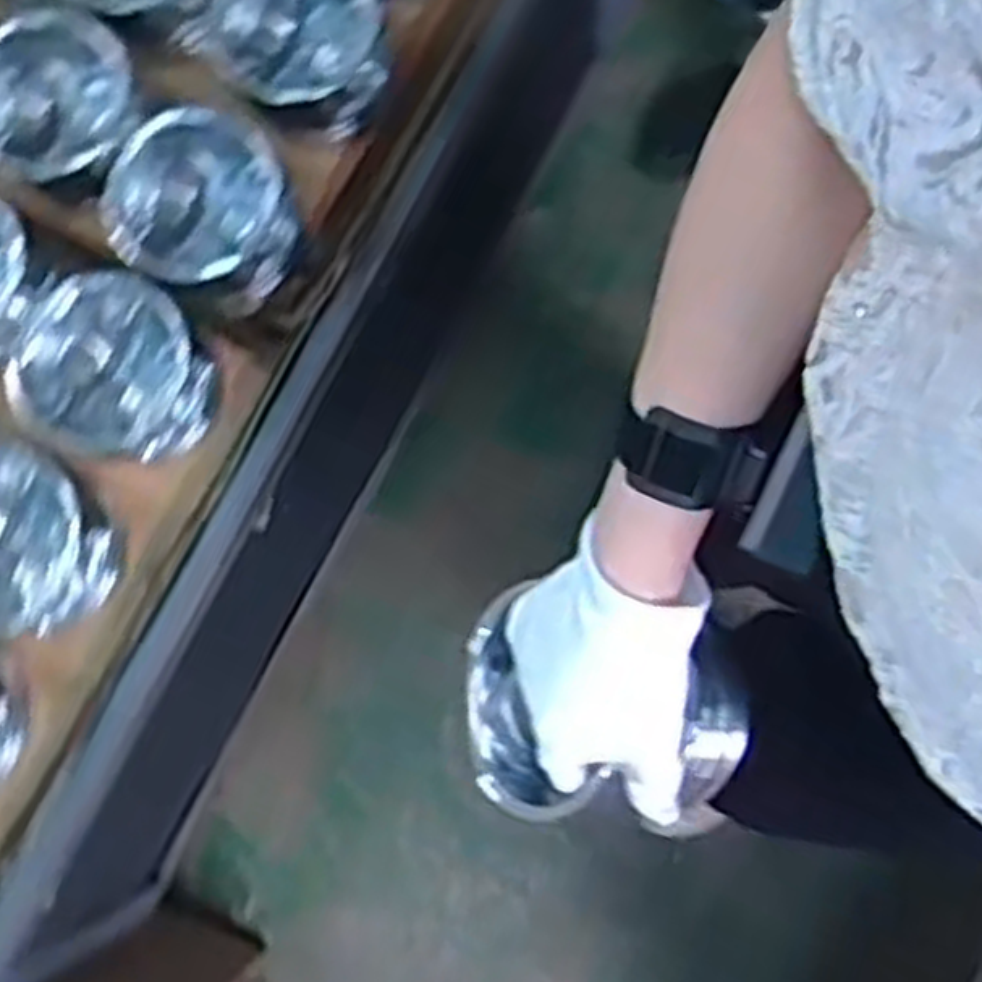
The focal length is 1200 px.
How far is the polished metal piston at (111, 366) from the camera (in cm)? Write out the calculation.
Edge pixels: (1, 371), (220, 371)
True size ≈ 14.9 cm
Apparent size = 220 - 1 = 219 px
Depth = focal length × true size / apparent size = 1200 × 14.9 / 219 = 81.6 cm
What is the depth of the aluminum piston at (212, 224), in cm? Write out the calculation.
Edge pixels: (114, 159), (299, 248)
True size ≈ 14.2 cm
Apparent size = √((299 - 114)² + (248 - 159)²) = 205 px
Depth = focal length × true size / apparent size = 1200 × 14.2 / 205 = 83.1 cm
